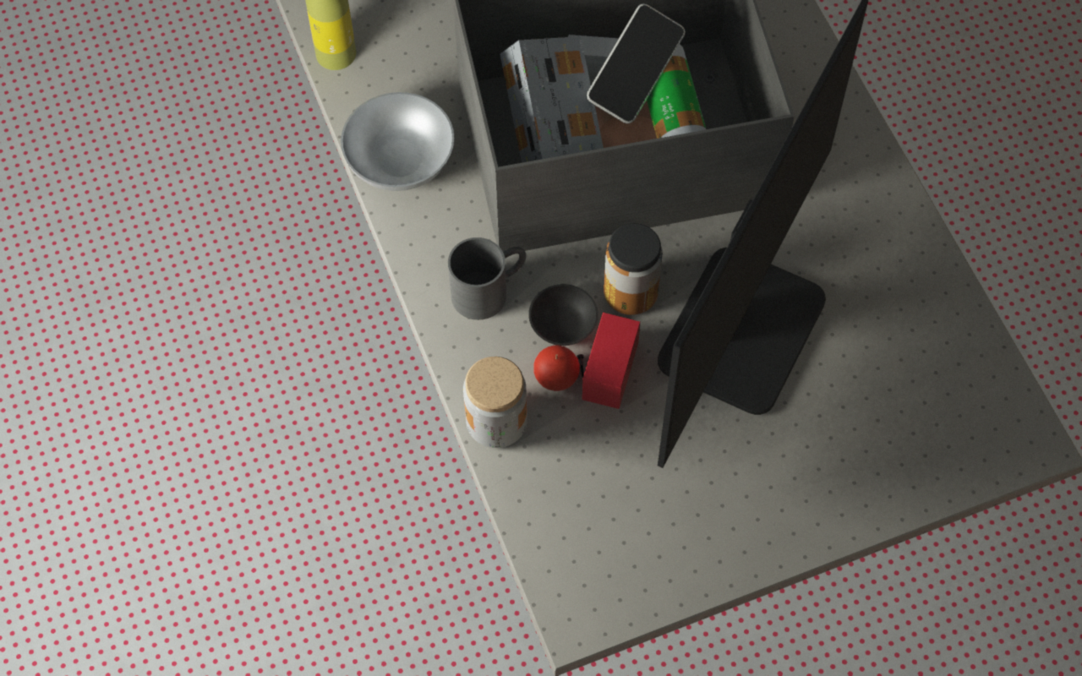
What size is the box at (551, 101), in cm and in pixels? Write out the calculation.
Actual span ≈ 16.0 cm
Edges: (539, 39), (562, 155)
Span in pixels = √((562 - 539)² + (155 - 39)²) = 118 px
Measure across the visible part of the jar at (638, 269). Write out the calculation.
Actual span ≈ 7.3 cm
Edges: (605, 267), (660, 271)
Span in pixels = √((660 - 605)² + (271 - 267)²) = 55 px
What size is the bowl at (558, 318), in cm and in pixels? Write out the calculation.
Actual span ≈ 9.0 cm
Edges: (540, 337), (586, 291)
Span in pixels = √((586 - 540)² + (337 - 291)²) = 65 px
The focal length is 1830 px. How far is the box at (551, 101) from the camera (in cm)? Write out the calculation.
Depth = focal length × actual span / span in pixels = 1830 × 16.0 / 118 = 248.1 cm
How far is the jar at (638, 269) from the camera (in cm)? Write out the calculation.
Depth = focal length × actual span / span in pixels = 1830 × 7.3 / 55 = 242.9 cm
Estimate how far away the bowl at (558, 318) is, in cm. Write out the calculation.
Depth = focal length × actual span / span in pixels = 1830 × 9.0 / 65 = 253.4 cm
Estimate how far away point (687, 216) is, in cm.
256.8
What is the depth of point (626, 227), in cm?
242.0
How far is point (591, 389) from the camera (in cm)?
241.2
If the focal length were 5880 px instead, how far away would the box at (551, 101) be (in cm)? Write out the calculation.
Depth = focal length × actual span / span in pixels = 5880 × 16.0 / 118 = 797.3 cm
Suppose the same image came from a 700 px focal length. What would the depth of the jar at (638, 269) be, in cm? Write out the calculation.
Depth = focal length × actual span / span in pixels = 700 × 7.3 / 55 = 92.9 cm
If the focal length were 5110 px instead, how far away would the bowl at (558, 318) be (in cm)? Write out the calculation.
Depth = focal length × actual span / span in pixels = 5110 × 9.0 / 65 = 707.5 cm
